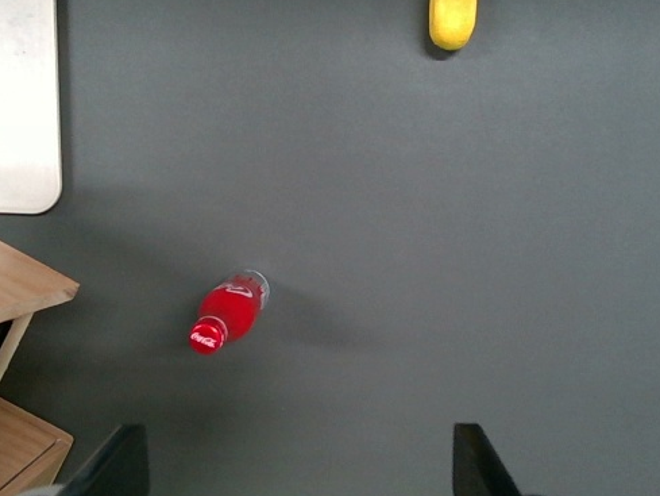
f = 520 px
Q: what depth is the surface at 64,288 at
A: around 41.3 cm
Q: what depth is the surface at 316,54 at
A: around 56.9 cm
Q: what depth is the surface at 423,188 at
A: around 58.8 cm
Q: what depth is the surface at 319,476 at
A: around 63.5 cm
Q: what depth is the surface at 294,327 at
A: around 61.1 cm
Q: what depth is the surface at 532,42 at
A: around 56.5 cm
